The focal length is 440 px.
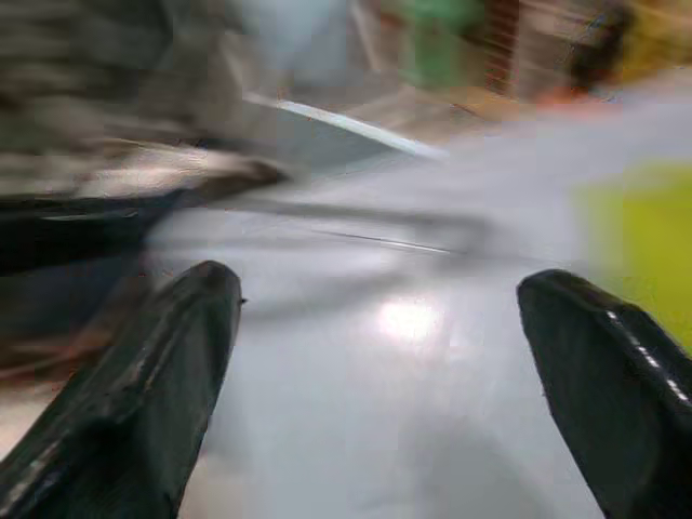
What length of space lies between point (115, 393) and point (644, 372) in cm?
7.5

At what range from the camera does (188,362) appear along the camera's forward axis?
7.2 cm

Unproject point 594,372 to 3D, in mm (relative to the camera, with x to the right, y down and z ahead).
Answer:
(43, 20, 75)

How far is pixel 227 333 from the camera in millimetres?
93

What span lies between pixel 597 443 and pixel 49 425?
0.278ft

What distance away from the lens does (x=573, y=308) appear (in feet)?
0.26

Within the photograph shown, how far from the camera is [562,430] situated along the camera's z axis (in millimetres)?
87

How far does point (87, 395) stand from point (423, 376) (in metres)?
0.11

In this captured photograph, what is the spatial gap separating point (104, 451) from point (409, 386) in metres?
0.11

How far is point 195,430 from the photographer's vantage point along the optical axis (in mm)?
78

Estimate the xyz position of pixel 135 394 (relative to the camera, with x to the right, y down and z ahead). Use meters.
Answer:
(-0.029, 0.019, 0.060)

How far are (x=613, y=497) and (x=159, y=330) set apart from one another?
0.08 meters

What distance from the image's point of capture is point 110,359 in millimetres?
65

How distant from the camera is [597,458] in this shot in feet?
0.25

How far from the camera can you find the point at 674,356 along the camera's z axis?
6.4cm

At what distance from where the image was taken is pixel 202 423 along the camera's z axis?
3.24 inches

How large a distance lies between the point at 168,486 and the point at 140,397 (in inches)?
0.77

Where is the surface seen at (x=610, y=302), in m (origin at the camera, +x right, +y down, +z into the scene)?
(0.046, 0.008, 0.075)
